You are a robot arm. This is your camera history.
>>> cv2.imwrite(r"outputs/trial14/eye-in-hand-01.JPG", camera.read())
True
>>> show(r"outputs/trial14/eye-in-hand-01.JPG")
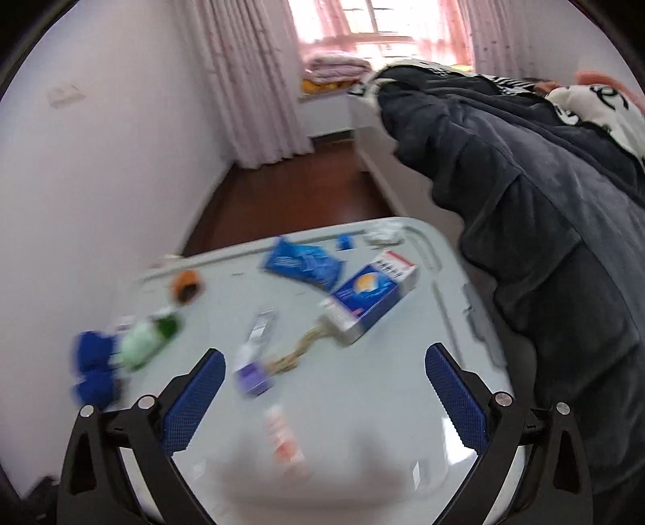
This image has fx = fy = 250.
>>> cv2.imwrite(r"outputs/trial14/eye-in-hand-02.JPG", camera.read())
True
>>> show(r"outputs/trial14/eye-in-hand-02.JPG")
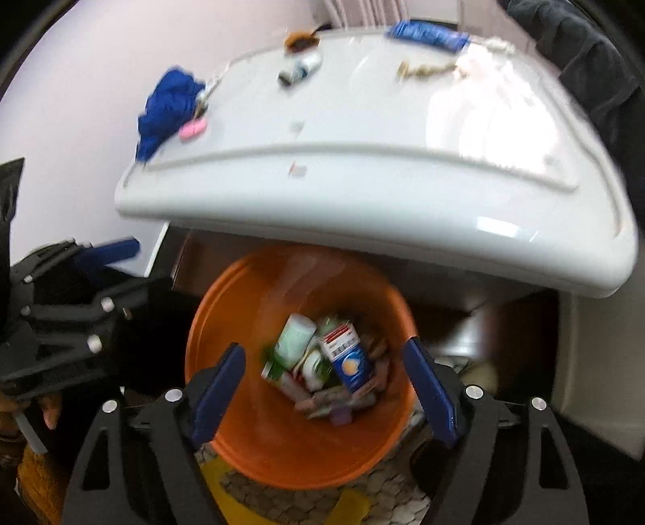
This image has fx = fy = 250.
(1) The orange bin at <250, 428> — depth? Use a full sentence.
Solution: The orange bin at <250, 428> appears at a camera distance of 25.8 cm.
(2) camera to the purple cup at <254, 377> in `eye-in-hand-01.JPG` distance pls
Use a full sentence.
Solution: Relative to the camera, the purple cup at <254, 377> in `eye-in-hand-01.JPG` sits at a depth of 24.8 cm.
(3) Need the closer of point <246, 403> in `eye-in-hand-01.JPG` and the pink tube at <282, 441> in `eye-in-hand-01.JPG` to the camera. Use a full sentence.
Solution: For point <246, 403> in `eye-in-hand-01.JPG` versus the pink tube at <282, 441> in `eye-in-hand-01.JPG`, closer to the camera is the pink tube at <282, 441> in `eye-in-hand-01.JPG`.
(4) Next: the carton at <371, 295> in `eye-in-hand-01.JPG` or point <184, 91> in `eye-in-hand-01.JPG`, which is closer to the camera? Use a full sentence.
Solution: For the carton at <371, 295> in `eye-in-hand-01.JPG` versus point <184, 91> in `eye-in-hand-01.JPG`, closer to the camera is the carton at <371, 295> in `eye-in-hand-01.JPG`.
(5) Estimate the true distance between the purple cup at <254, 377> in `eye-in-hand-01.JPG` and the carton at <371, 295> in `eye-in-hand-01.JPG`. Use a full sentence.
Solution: The distance of the purple cup at <254, 377> in `eye-in-hand-01.JPG` from the carton at <371, 295> in `eye-in-hand-01.JPG` is about 15.7 cm.
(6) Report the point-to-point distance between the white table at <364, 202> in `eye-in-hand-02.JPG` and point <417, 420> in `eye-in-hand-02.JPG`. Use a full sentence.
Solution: The Euclidean distance from the white table at <364, 202> in `eye-in-hand-02.JPG` to point <417, 420> in `eye-in-hand-02.JPG` measures 39.1 cm.
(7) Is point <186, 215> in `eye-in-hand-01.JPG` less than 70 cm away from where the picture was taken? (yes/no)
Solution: no
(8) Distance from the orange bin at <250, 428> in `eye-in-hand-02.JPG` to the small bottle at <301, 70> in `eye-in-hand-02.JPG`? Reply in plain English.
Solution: Straight-line distance, the small bottle at <301, 70> in `eye-in-hand-02.JPG` to the orange bin at <250, 428> in `eye-in-hand-02.JPG`: 45.7 cm.
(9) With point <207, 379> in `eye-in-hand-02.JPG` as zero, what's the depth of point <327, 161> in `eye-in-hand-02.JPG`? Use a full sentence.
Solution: Seen from the camera, point <327, 161> in `eye-in-hand-02.JPG` lies further off than point <207, 379> in `eye-in-hand-02.JPG` by about 8.0 cm.
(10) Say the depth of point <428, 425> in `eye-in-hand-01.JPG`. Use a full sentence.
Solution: Along the camera's viewing axis, point <428, 425> in `eye-in-hand-01.JPG` is 18.9 cm out.
